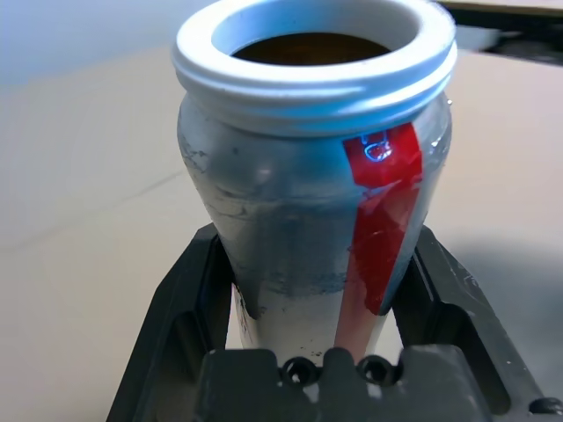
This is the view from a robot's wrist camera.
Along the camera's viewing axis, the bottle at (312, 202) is 6 centimetres out.
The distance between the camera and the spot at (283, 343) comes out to 10 centimetres.
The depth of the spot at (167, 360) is 7 centimetres.
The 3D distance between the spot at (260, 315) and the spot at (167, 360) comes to 3 centimetres.
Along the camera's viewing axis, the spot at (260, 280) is 8 centimetres out.
